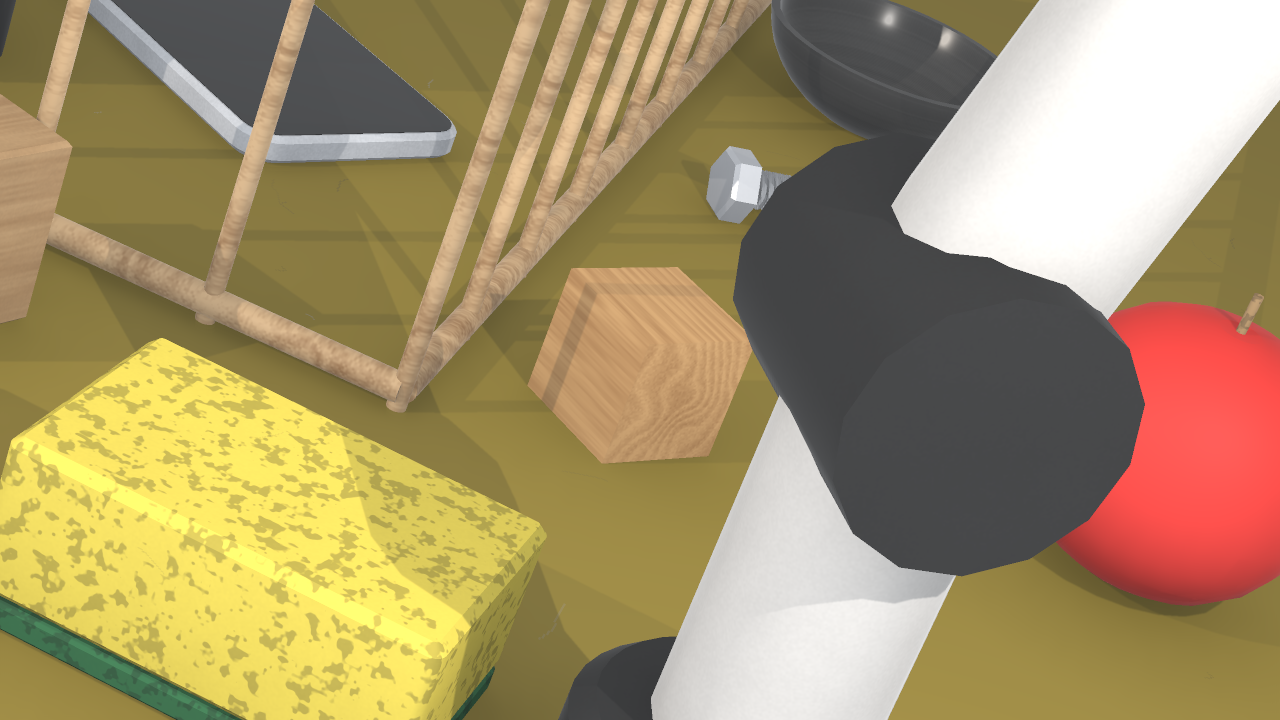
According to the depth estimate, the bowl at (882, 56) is 91.5 cm from the camera.
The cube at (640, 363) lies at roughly 61.1 cm from the camera.
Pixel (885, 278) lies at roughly 42.0 cm from the camera.
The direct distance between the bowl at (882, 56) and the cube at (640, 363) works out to 33.2 cm.
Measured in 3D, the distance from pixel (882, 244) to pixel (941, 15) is 60.6 cm.
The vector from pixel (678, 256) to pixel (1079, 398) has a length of 32.7 cm.
